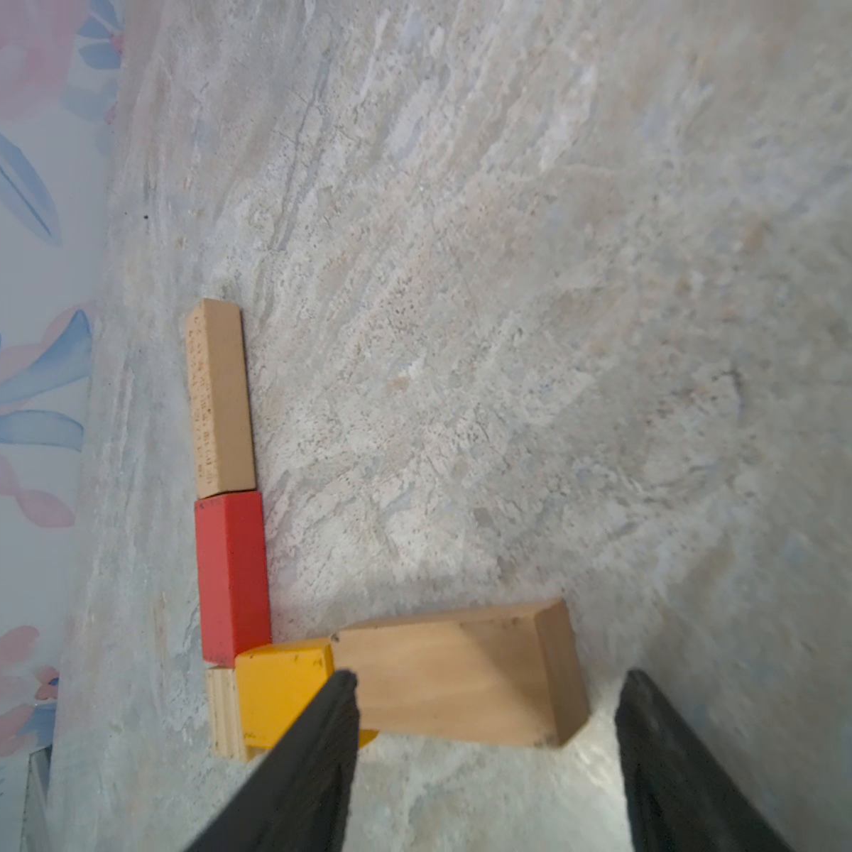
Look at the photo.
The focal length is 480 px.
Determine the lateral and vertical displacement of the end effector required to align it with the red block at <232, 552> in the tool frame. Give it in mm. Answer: To center the red block at <232, 552> on the tool axis, the gripper moves 99 mm left and 33 mm down.
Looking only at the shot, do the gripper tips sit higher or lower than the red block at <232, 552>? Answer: The gripper tips are lower in the shot.
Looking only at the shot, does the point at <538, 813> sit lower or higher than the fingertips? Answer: In the shot, the point at <538, 813> appears lower than the fingertips.
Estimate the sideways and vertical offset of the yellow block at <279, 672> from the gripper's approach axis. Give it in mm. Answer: To line the gripper up with the yellow block at <279, 672> in its own frame, it should move 70 mm left and 47 mm down.
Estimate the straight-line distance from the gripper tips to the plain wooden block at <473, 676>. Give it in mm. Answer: Around 12 mm to the plain wooden block at <473, 676>.
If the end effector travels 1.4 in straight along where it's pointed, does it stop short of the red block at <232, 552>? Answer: yep
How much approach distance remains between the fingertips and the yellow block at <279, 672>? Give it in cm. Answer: 4.1 cm.
